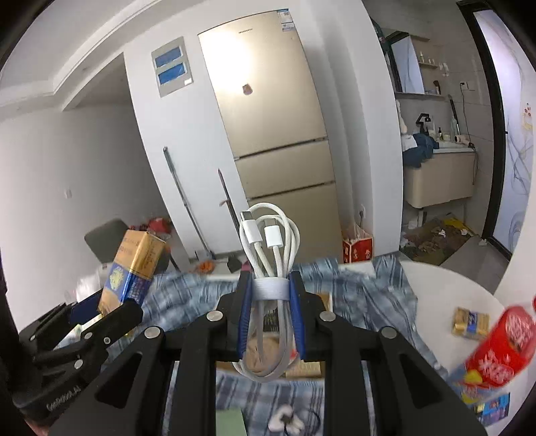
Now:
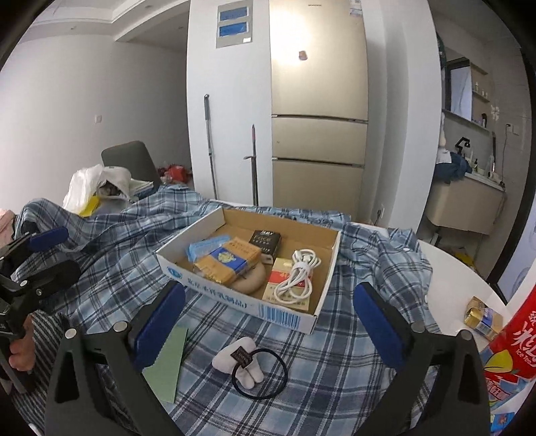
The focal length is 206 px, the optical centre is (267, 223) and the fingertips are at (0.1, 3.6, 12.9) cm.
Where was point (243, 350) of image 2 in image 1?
[286, 415]
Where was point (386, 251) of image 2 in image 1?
[373, 300]
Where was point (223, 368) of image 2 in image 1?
[276, 428]
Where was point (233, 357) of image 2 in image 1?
[281, 421]
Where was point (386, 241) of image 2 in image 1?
[371, 288]
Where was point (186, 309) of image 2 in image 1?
[232, 394]
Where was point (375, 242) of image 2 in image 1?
[362, 293]
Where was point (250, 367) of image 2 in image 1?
[294, 422]
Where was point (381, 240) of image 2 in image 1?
[367, 289]
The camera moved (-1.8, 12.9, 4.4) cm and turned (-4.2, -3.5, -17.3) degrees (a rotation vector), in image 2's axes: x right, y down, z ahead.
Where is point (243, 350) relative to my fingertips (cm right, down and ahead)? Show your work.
Match in image 1: (286, 415)
Lens distortion: too large to triangulate
Estimated depth ≈ 16.3 cm
Right of the camera ≈ -2.2 cm
Down from the camera ≈ 11.7 cm
Offset = (right, down, depth) - fingertips = (-2.2, 11.7, 16.3) - (0.1, 3.6, 12.9) = (-2.3, 8.1, 3.4) cm
If I closed now, would that point be between the fingertips? no
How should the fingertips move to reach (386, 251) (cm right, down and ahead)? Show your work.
Match in image 1: (373, 300)
Lens distortion: too large to triangulate
Estimated depth ≈ 28.0 cm
Right of the camera ≈ 18.6 cm
Down from the camera ≈ 4.3 cm
Offset = (right, down, depth) - fingertips = (18.6, 4.3, 28.0) - (0.1, 3.6, 12.9) = (18.5, 0.7, 15.1) cm
If I closed now, would that point be between the fingertips? no
